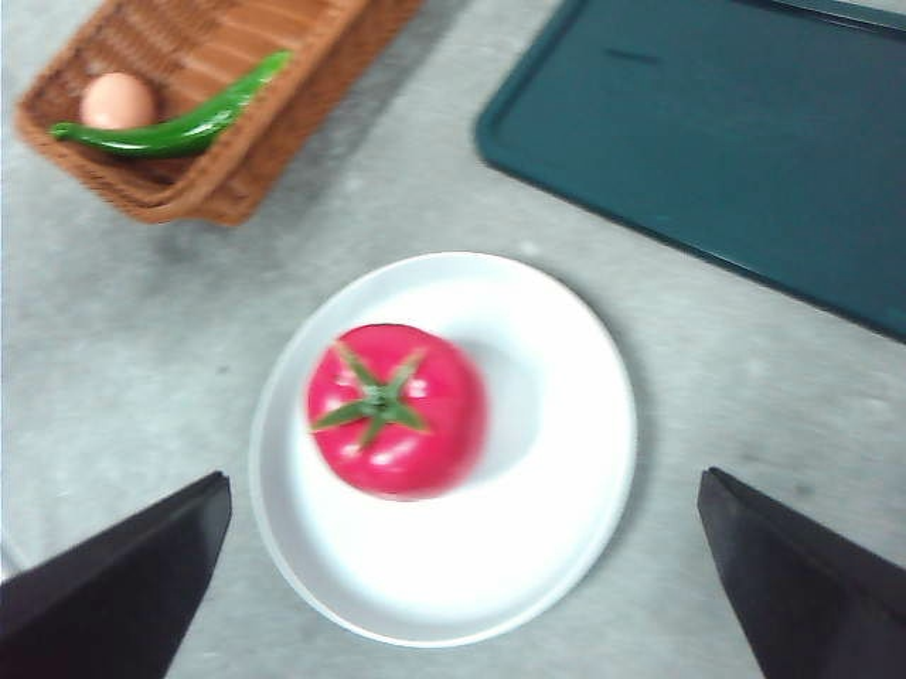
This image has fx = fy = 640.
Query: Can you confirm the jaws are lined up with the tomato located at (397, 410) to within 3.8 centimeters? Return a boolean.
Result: False
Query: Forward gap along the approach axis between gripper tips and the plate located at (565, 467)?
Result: 14.3 centimeters.
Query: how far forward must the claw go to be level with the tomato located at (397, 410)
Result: 12.2 centimeters.
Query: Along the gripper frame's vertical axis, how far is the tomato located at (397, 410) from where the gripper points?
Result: 4.7 centimeters down.
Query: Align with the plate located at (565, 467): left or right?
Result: Right.
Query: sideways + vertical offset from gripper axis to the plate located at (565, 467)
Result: 4.5 centimeters right, 8.7 centimeters down.
